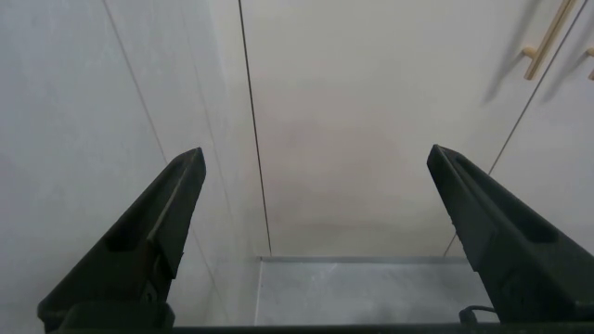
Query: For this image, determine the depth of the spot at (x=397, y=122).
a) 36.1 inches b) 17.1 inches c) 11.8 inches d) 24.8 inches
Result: b)
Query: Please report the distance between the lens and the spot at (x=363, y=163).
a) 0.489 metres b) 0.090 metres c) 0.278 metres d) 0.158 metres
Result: a)
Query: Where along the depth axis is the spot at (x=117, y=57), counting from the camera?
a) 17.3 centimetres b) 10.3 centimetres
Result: a)
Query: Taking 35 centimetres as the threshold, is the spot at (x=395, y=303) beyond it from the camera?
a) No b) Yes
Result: b)
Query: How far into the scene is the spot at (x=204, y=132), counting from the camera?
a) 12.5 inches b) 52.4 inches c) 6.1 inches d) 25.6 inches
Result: a)
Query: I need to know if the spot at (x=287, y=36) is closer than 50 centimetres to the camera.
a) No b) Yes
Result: b)
